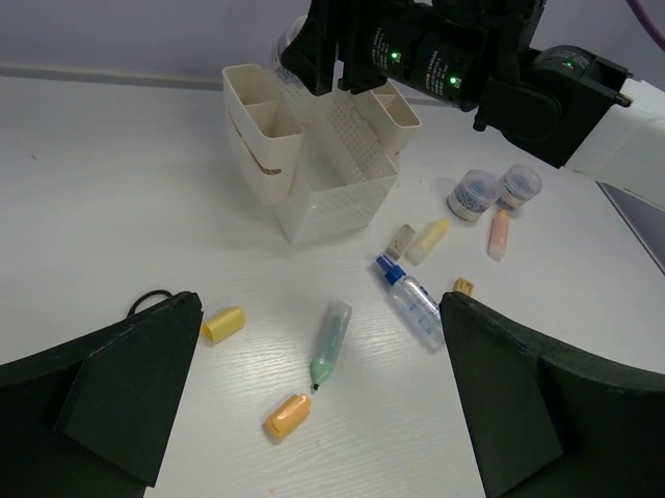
Question: Is the green marker at (330, 340) nearer the camera than the orange block at (288, 416) is? (yes/no)
Answer: no

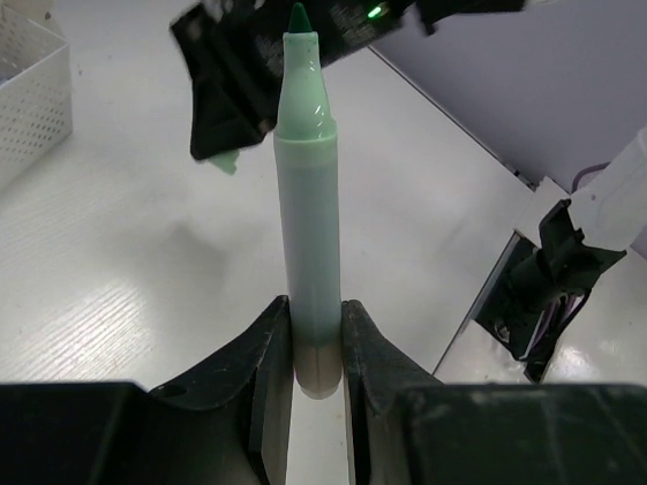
Question: Is the point at (216, 92) nearer the camera than the light green marker at (307, 205) is? (yes/no)
Answer: no

